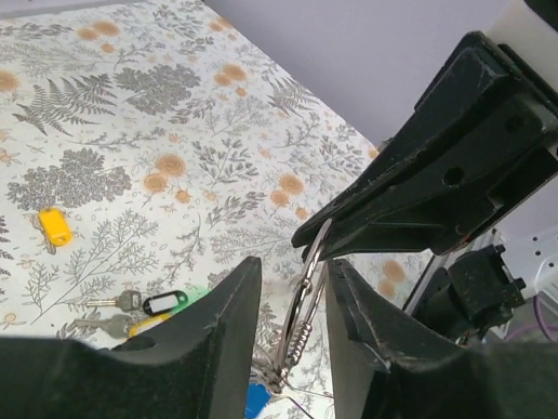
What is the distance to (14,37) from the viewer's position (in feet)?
2.02

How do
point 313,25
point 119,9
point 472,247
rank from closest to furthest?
point 472,247 < point 119,9 < point 313,25

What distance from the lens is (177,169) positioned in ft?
1.91

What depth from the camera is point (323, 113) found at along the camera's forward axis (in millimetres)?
814

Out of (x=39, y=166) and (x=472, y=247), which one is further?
(x=472, y=247)

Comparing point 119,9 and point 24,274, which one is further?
point 119,9

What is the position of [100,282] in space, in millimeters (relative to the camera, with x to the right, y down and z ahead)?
(-186, 76, 446)

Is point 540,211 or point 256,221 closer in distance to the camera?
point 256,221

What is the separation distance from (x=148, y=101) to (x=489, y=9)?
21.79 inches

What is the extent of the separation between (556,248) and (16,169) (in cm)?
61.7

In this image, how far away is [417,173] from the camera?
191 millimetres

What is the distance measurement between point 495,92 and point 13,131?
53.8 centimetres

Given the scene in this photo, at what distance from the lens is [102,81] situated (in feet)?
2.06

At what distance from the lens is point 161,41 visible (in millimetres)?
749

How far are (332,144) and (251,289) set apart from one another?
26.41 inches

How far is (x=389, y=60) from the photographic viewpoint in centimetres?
77.5

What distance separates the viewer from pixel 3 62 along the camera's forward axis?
0.58 meters

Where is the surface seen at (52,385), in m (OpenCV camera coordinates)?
(-0.017, 0.013, 0.032)

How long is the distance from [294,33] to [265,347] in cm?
64.5

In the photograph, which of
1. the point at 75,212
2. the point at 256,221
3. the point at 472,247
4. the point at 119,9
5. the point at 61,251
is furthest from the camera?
the point at 119,9

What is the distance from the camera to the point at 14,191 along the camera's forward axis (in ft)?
1.55

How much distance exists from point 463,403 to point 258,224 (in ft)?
1.79

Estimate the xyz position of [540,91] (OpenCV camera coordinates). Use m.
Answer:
(0.108, -0.049, 0.168)
